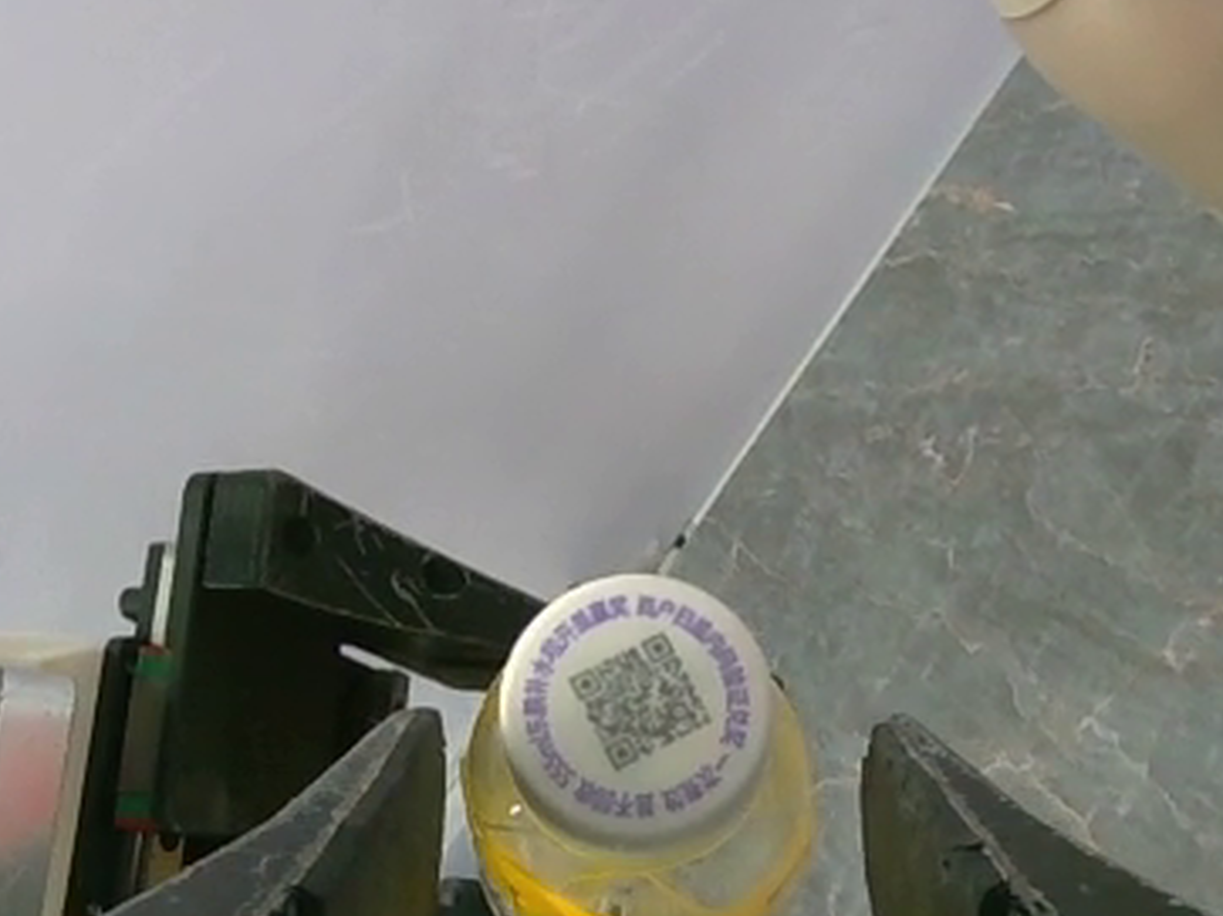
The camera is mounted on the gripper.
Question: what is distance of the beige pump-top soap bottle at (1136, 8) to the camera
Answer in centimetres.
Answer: ~37.1 centimetres

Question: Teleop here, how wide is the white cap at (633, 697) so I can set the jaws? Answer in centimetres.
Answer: ~2.9 centimetres

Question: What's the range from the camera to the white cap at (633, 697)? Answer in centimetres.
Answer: ~13.9 centimetres

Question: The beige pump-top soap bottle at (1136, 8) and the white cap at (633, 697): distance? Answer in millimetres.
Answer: ~320 millimetres

